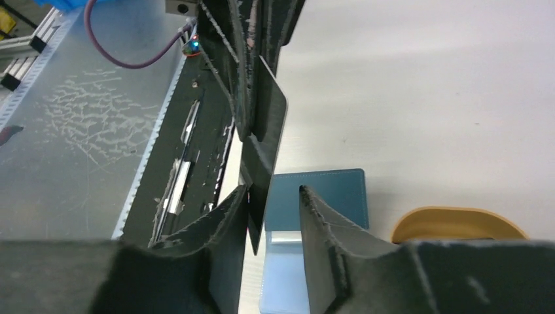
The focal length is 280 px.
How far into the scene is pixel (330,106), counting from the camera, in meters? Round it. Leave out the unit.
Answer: 0.36
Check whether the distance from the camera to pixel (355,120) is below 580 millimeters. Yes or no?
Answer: yes
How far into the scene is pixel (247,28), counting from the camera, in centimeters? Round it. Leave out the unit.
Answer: 12
